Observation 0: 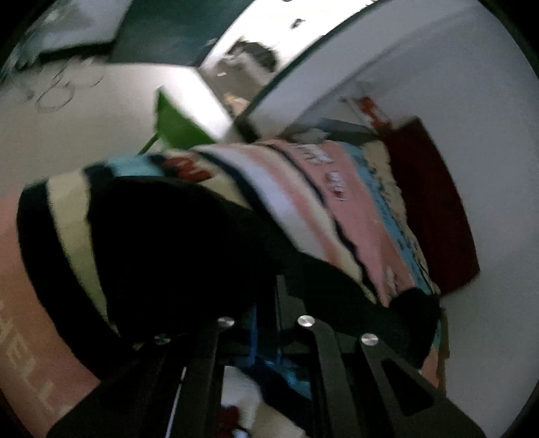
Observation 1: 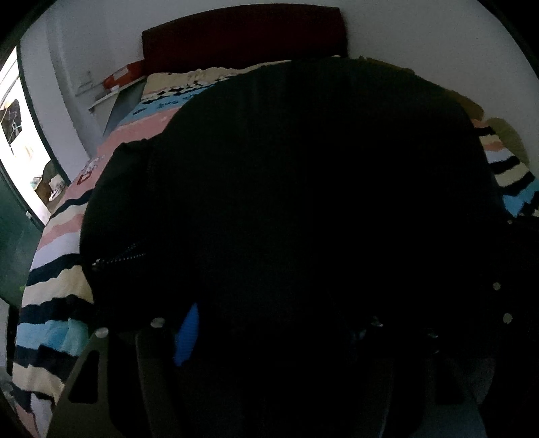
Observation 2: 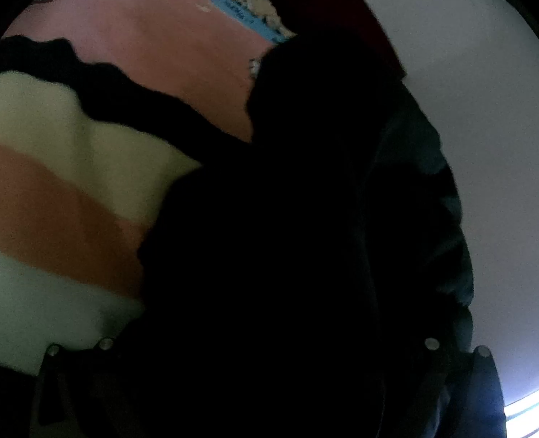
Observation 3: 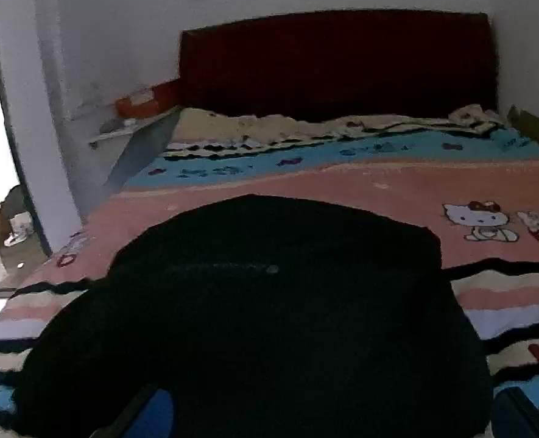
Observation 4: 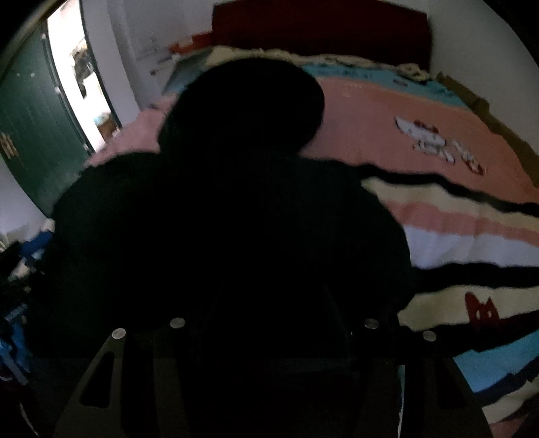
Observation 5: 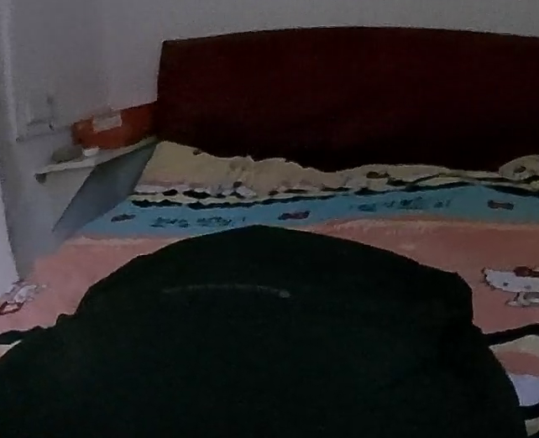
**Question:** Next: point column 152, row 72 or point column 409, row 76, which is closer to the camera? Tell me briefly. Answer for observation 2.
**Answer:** Looks like point column 152, row 72.

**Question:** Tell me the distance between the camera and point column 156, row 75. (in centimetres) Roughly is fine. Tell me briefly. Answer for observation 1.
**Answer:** About 96 cm from the camera.

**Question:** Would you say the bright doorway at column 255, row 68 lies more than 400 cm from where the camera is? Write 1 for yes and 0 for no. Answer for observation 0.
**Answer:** 0

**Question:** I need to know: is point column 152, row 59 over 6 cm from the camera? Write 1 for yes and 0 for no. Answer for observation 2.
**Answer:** 1

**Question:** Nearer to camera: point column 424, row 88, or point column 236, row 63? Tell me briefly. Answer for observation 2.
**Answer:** Closer: point column 236, row 63

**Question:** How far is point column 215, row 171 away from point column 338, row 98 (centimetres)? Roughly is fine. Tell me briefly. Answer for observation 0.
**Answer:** 113 cm or so.

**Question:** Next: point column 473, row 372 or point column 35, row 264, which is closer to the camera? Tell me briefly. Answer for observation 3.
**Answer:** Point column 473, row 372, I think.

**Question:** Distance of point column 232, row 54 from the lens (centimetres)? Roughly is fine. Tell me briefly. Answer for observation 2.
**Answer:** 26 cm or so.

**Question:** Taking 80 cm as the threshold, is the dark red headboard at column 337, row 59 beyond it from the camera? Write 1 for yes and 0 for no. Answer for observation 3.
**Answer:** 1

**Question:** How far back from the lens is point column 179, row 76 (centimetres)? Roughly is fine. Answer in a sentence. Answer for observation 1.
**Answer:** The depth is 99 cm.

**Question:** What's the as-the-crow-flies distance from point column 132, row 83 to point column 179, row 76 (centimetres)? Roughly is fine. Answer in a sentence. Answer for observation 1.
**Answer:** I'd say 32 cm.

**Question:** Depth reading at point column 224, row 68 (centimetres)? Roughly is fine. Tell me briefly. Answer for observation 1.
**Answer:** Around 103 cm.

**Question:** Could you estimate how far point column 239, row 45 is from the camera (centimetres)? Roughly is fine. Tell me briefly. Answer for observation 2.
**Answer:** Roughly 31 cm.

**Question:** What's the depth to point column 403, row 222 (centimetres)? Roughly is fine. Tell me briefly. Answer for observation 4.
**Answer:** Close to 23 cm.

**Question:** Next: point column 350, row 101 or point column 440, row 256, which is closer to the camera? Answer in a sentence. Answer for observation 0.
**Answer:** Point column 350, row 101 sits closer.

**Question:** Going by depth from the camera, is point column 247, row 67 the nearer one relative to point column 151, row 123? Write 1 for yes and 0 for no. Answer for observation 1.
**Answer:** 0

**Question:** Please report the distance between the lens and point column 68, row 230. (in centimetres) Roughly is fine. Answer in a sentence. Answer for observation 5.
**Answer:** I'd estimate 173 cm.

